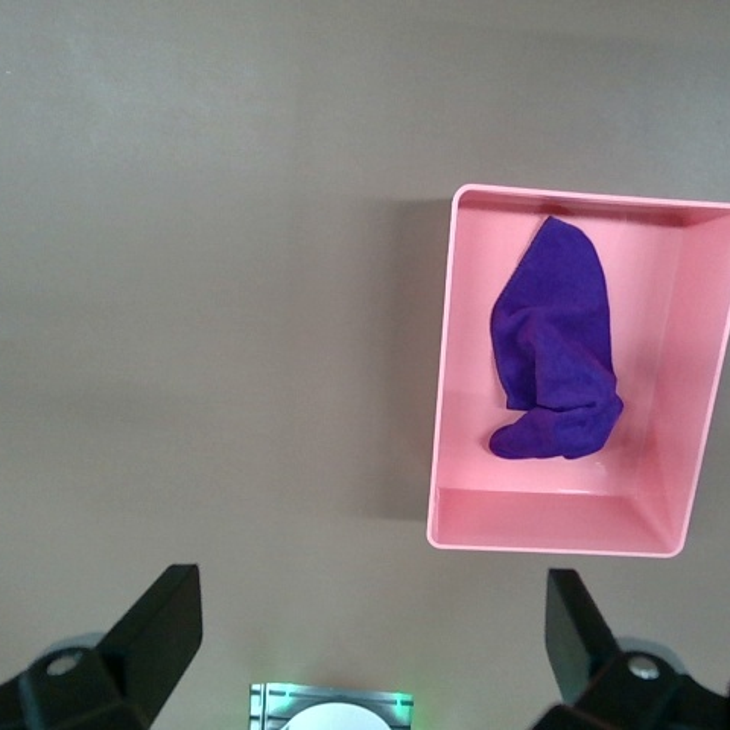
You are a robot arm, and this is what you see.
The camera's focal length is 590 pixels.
### Say whether the cloth at column 555, row 341 is less than 600 millimetres from the pincer tips. Return a boolean.
true

### Say whether the pink bin at column 552, row 540 is less than 500 millimetres from the pincer tips. Return a boolean.
true

